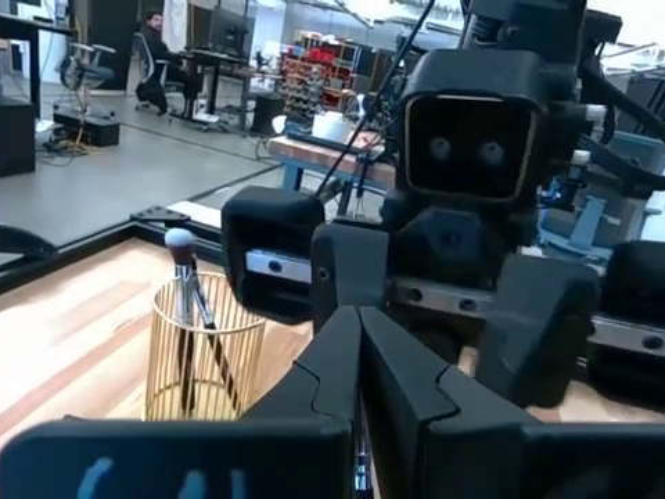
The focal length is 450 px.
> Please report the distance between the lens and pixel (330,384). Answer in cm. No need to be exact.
Roughly 7 centimetres.
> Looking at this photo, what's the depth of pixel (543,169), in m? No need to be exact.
It's 0.16 metres away.
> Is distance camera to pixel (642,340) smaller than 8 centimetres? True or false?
False.
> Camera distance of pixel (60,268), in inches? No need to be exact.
Depth: 19 inches.
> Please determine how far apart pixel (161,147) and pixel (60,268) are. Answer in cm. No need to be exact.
approx 433 centimetres
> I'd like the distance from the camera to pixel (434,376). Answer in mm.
The depth is 71 millimetres.
